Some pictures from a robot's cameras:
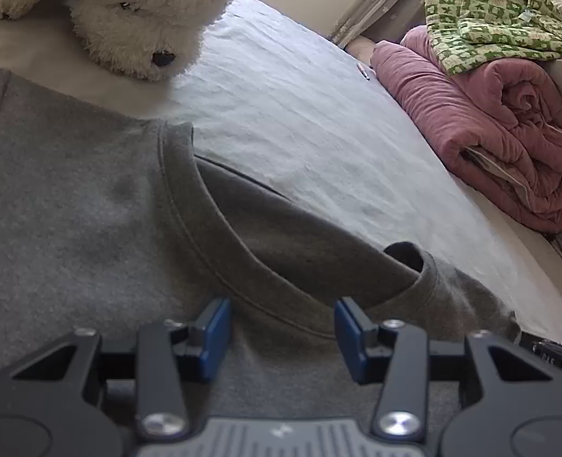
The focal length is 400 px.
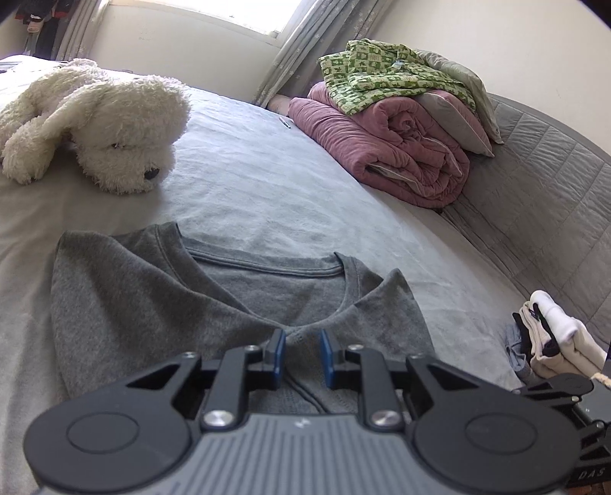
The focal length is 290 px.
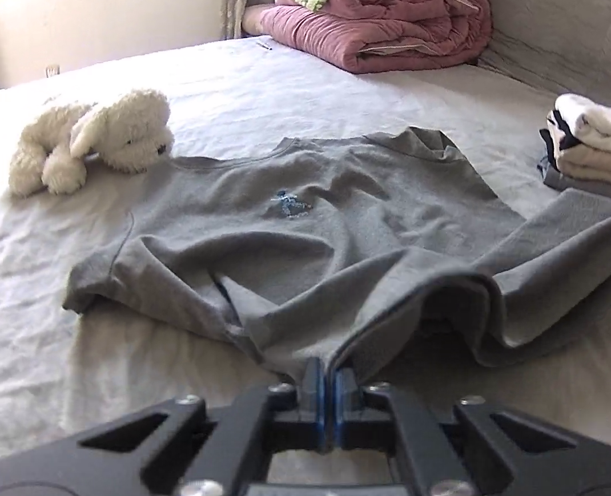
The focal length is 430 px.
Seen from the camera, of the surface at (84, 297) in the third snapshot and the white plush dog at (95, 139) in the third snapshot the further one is the white plush dog at (95, 139) in the third snapshot.
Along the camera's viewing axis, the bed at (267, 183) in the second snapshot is 42.4 cm out.
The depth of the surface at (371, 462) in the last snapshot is 23.8 cm.
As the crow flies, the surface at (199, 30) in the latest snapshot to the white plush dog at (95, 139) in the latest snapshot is 212.0 cm.
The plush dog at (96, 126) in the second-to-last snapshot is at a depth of 18.2 cm.
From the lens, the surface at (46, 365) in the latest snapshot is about 29.7 cm away.
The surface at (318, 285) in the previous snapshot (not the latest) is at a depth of 26.9 cm.
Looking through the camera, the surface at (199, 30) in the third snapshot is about 226.4 cm away.
